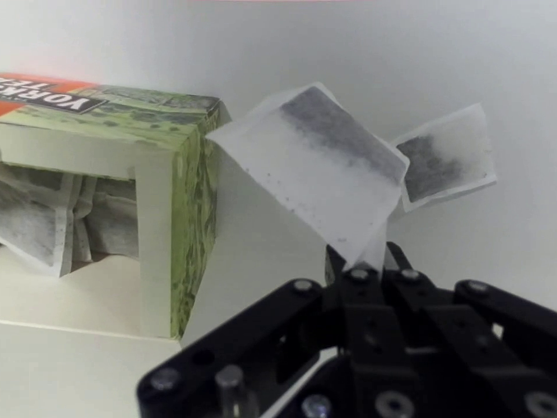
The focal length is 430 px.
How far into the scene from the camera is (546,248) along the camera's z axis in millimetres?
371

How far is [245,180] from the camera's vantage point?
351 millimetres

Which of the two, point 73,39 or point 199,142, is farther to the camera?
point 73,39

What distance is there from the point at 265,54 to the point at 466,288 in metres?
0.24

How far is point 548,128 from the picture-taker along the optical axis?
32.3 centimetres

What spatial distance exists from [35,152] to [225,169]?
15.9cm

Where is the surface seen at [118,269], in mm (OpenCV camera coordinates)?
(-119, 45, 319)

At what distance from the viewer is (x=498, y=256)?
1.233 feet

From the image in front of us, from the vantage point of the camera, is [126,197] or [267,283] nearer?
[126,197]

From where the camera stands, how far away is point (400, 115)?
0.32m

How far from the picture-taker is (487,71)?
0.31 metres

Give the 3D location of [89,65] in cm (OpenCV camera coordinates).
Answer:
(-13.8, -10.4, 31.4)

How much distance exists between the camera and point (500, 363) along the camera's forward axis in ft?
0.27

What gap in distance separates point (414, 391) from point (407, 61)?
0.910ft

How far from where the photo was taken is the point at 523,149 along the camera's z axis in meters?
0.33

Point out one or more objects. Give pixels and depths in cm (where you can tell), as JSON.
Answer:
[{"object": "yellow-green box", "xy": [192, 232], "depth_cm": 26.6}, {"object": "pale tea bag", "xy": [318, 168]}]

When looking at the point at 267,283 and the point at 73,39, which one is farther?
the point at 267,283

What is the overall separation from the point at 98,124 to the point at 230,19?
131 mm
